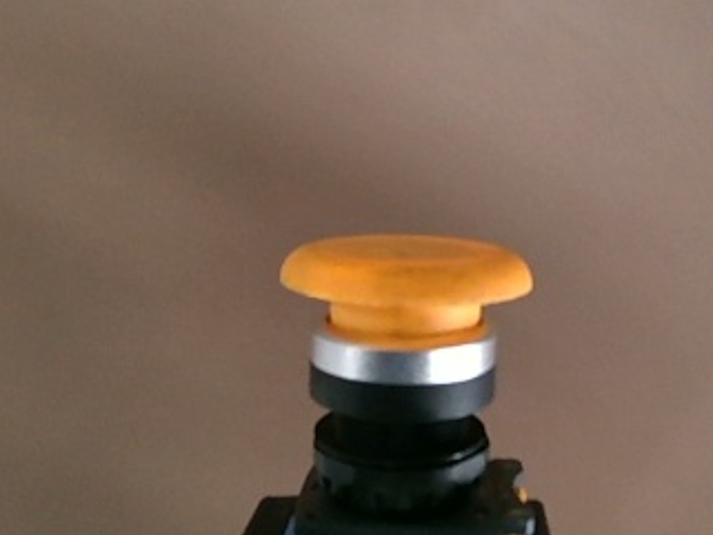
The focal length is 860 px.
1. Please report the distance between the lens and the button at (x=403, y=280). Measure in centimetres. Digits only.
13
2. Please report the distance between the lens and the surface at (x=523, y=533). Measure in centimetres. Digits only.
14
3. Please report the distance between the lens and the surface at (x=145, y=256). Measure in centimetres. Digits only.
40
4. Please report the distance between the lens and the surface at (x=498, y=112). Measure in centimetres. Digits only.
37
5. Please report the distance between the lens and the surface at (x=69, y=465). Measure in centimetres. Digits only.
43
